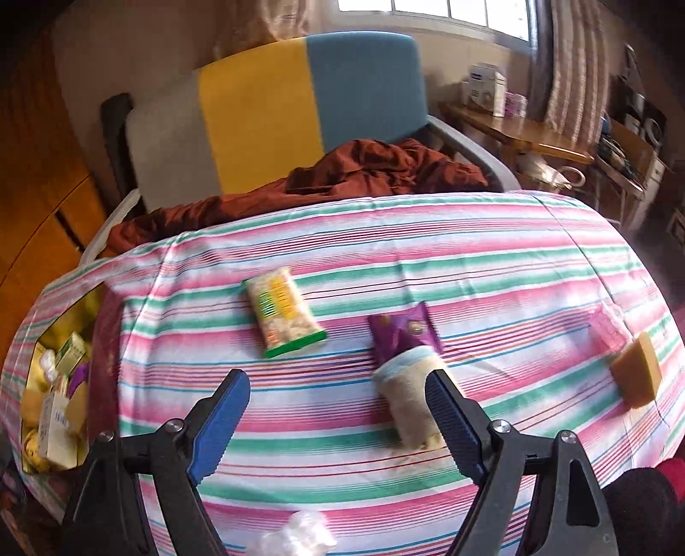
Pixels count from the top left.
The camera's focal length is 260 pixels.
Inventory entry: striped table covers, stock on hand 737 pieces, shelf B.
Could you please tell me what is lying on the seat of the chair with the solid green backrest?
The backrest is grey, yellow and blue, not solid green; a rust-red cloth lies there.
how far is it the pale roll seen at (407,402) to the green-and-yellow snack packet seen at (285,317)
Roughly is fine.
~139 mm.
Estimate the camera's range to point (173,153). Roughly is fine.
~712 mm.
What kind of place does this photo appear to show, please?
A room inside a home
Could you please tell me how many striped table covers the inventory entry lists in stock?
The entry lists 737 pieces in stock.
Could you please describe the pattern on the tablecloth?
It has stripes in pink, green, blue and white.
